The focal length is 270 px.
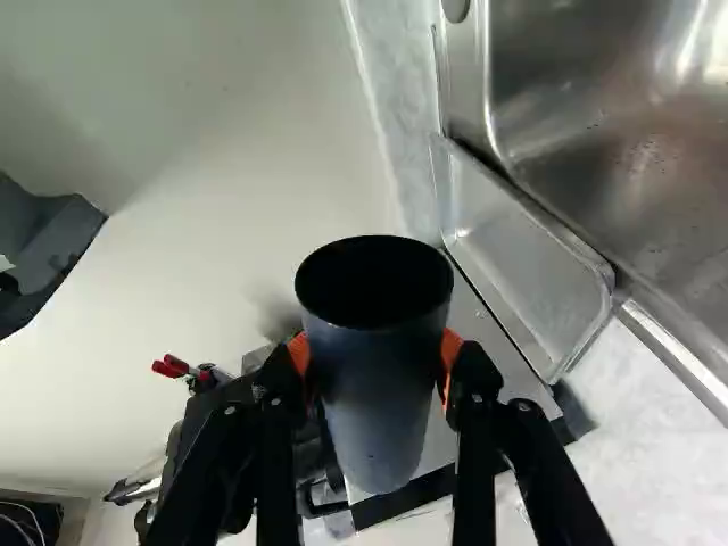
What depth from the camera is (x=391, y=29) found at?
324mm

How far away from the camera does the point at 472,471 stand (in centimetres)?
9.5

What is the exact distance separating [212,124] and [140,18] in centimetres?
11.7

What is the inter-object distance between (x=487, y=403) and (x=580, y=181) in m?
0.282

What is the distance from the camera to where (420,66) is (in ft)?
1.171

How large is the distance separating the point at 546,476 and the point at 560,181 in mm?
295

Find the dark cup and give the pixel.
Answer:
(370, 399)

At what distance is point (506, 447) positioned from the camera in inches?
4.45

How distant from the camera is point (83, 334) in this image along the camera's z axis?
0.544 metres

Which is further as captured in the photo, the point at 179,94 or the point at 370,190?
the point at 370,190

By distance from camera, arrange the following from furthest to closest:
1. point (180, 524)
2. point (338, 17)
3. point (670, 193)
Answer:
1. point (338, 17)
2. point (670, 193)
3. point (180, 524)

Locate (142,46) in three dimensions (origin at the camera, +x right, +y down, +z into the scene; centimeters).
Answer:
(-26.0, -26.9, 29.4)

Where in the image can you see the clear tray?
[516,256]

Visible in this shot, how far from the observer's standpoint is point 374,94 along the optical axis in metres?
0.372

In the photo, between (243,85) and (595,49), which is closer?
(595,49)

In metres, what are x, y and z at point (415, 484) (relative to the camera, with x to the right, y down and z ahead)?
(0.051, 0.244, 0.330)

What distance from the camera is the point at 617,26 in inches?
9.88

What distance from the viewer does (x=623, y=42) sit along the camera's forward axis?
0.261 m

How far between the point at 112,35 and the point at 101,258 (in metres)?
0.330
